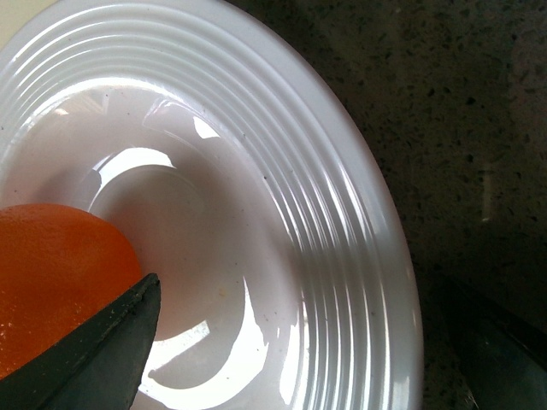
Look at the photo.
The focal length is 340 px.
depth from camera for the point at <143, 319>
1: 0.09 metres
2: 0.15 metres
1: 0.09 metres
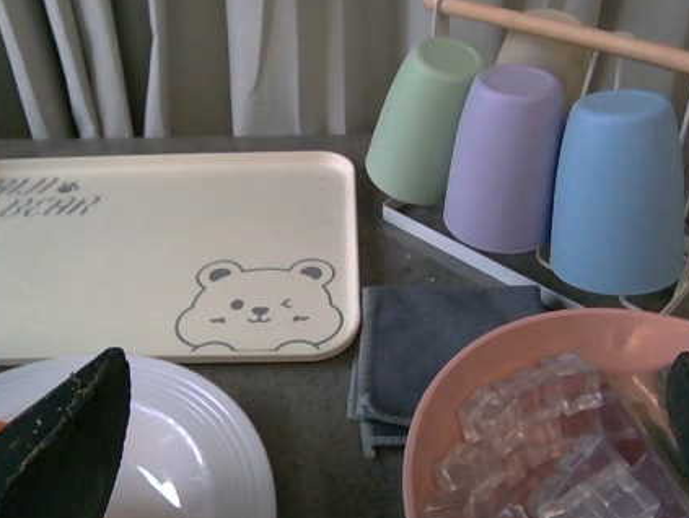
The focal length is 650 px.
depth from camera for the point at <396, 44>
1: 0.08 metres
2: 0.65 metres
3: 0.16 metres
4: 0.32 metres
2: 0.65 metres
